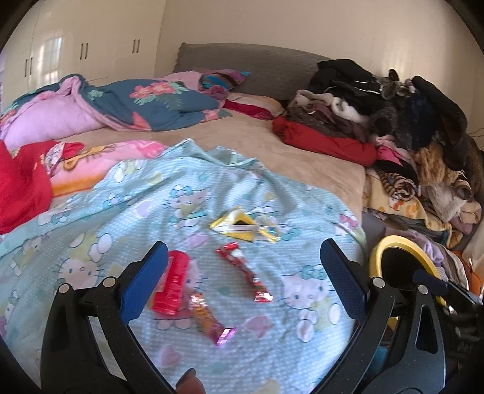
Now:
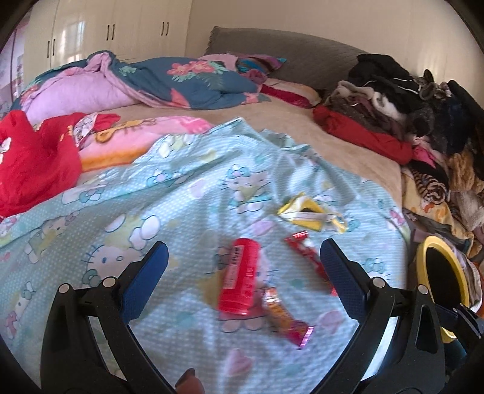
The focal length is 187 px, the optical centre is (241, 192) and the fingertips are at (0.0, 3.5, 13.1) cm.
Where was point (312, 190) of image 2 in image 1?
[251, 203]
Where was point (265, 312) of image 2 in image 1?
[191, 313]
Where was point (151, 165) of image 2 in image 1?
[107, 189]
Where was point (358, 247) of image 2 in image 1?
[296, 254]
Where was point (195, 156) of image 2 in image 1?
[144, 179]
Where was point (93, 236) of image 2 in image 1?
[61, 251]
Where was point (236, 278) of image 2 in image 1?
[164, 283]
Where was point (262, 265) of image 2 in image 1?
[192, 274]
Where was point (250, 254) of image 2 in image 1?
[178, 264]
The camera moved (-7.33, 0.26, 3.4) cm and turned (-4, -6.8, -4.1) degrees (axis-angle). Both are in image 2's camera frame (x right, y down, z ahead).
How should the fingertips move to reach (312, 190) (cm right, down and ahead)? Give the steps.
In image 1: (251, 203)
Lens distortion: too large to triangulate
Depth by eye ≈ 34.9 cm
Right of the camera ≈ 13.8 cm
Down from the camera ≈ -0.4 cm
Offset = (right, down, depth) - fingertips = (13.8, -0.4, 34.9) - (0.0, 3.5, 13.1) = (13.8, -3.9, 21.8) cm
If I closed now, would that point be between the fingertips? no
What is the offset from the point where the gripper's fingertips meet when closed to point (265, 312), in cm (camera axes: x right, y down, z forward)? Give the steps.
In image 1: (191, 313)
Lens distortion: too large to triangulate
Depth by eye ≈ 17.0 cm
Right of the camera ≈ 2.5 cm
Down from the camera ≈ 12.8 cm
Offset = (right, down, depth) - fingertips = (2.5, 12.8, 17.0) - (0.0, 3.5, 13.1) = (2.5, 9.3, 3.9) cm
If I closed now, would that point be between the fingertips? no
